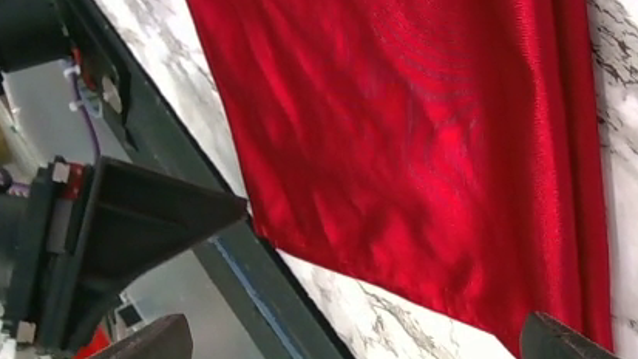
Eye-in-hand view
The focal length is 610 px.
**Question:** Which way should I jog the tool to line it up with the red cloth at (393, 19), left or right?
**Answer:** right

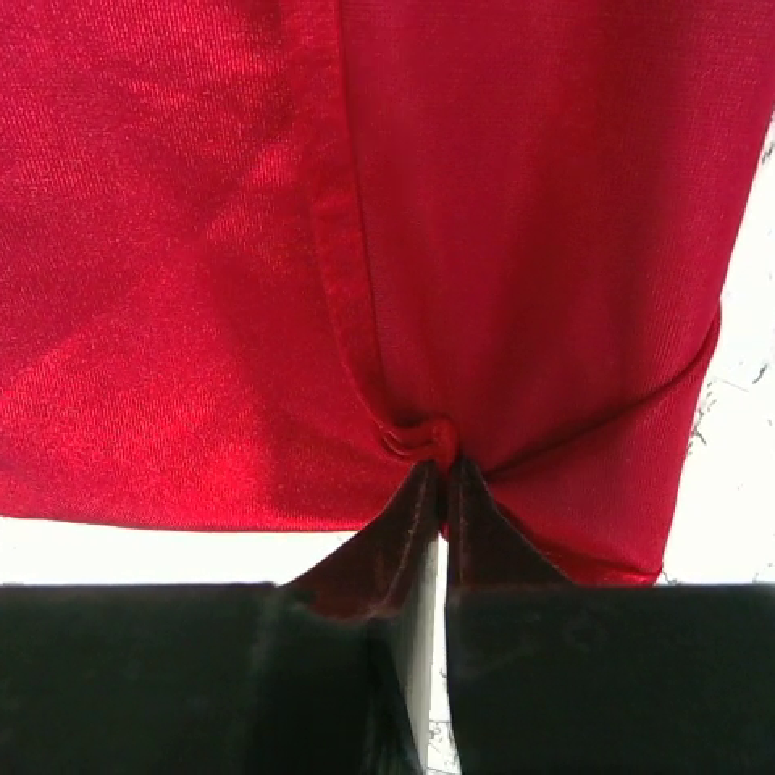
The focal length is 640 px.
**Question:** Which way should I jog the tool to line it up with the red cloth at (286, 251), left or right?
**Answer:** left

